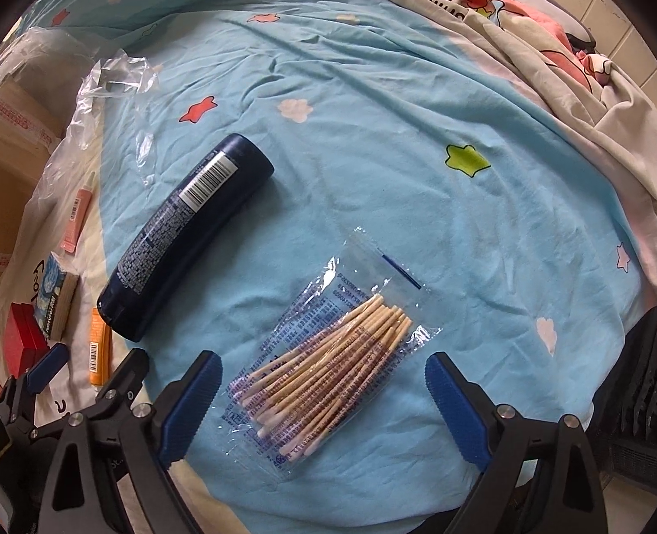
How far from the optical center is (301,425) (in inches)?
4.51

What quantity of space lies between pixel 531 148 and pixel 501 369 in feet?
0.528

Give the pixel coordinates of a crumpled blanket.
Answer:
(582, 72)

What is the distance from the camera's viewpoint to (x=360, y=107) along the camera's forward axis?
160 millimetres

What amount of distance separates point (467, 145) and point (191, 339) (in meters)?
0.212

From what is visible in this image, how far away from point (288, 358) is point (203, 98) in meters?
0.213

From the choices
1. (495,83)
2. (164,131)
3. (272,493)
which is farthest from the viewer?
(164,131)

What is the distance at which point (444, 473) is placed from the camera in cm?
11.1

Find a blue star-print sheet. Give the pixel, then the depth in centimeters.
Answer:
(387, 137), 15.3 centimeters

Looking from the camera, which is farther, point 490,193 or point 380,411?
point 490,193

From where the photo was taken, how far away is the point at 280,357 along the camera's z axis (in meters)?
0.123

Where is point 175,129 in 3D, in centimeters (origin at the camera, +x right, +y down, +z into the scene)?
(-12.1, -11.2, 16.7)

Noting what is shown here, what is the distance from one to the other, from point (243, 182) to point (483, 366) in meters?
0.165

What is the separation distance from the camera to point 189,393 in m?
0.076

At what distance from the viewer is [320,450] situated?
118mm

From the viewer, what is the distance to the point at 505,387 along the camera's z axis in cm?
12.0

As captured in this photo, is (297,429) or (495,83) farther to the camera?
(495,83)

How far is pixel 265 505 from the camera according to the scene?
4.33 inches

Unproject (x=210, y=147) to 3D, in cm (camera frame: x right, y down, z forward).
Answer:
(-8.2, -8.4, 16.0)
